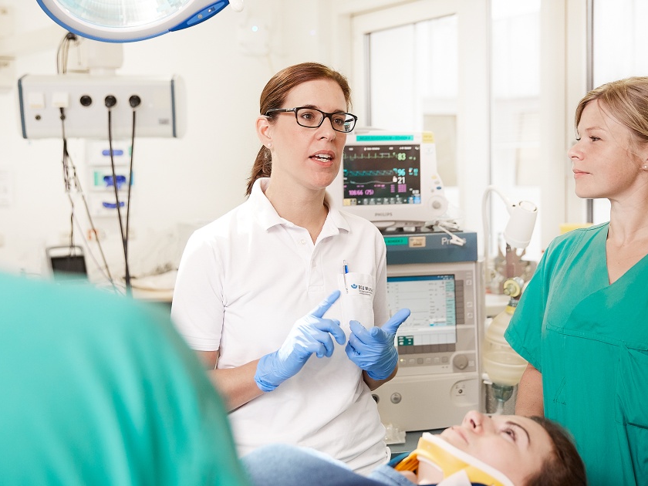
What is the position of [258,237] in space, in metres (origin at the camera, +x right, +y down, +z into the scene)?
(-0.15, -0.01, 1.69)

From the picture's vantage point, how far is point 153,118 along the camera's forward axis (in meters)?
2.43

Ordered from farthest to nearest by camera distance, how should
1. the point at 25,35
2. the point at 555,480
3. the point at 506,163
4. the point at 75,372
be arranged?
the point at 506,163
the point at 25,35
the point at 555,480
the point at 75,372

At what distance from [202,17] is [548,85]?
6.97 feet

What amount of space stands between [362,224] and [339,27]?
2489 millimetres

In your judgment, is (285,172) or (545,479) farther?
(285,172)

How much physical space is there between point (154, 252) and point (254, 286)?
234cm

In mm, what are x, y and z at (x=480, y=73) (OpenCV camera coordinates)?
(759, -823, 3517)

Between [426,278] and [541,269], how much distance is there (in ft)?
1.73

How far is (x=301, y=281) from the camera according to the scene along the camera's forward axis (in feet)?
5.56

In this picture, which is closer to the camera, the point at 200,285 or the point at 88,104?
the point at 200,285

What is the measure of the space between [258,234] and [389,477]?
2.07 ft

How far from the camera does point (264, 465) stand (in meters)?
1.28

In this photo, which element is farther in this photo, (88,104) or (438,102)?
(438,102)

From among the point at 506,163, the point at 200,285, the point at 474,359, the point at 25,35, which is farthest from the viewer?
the point at 506,163

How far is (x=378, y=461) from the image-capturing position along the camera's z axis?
1.68 m

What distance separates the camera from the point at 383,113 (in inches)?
160

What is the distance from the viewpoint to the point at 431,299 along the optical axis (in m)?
2.32

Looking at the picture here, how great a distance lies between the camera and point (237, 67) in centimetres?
409

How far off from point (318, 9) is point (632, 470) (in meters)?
3.16

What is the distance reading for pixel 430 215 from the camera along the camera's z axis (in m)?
2.40

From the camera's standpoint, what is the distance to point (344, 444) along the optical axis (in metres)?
1.62

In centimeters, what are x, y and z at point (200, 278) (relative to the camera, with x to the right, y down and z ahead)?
(-27, 8, 164)
